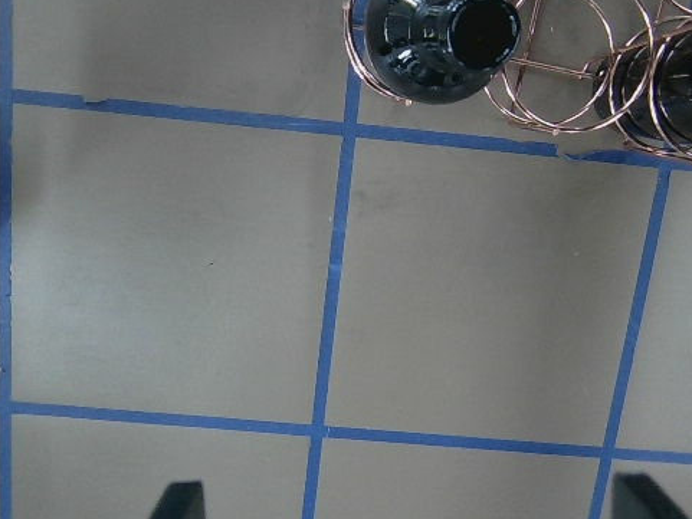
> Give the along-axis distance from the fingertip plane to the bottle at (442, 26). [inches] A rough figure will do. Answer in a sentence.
The gripper's remaining advance to be level with the bottle at (442, 26) is 4 inches.
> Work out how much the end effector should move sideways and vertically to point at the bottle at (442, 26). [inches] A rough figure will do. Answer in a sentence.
The in-plane displacement between the gripper axis and the bottle at (442, 26) amounts to 1 inch right and 5 inches up.
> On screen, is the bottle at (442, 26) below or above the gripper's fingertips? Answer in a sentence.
In the image, the bottle at (442, 26) is above the gripper's fingertips.
